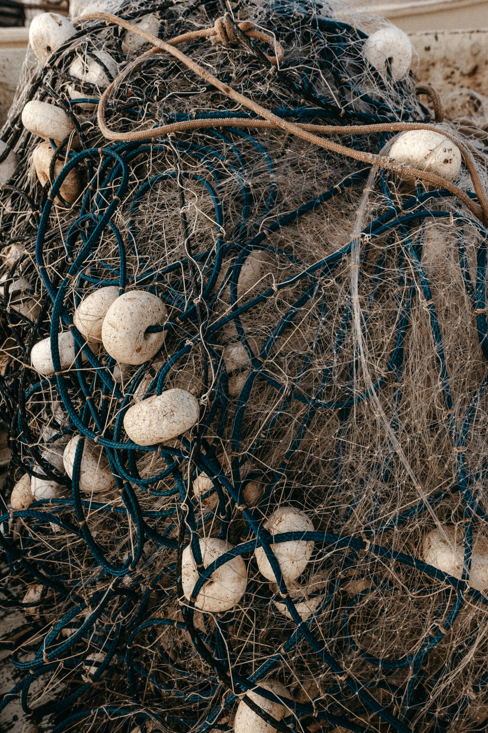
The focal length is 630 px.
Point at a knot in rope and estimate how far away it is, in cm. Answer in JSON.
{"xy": [249, 30], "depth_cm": 85.9}
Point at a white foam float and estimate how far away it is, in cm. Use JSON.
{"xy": [161, 417], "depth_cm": 66.3}
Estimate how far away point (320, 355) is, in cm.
75.6
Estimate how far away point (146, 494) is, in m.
0.800
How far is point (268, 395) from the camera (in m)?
0.769
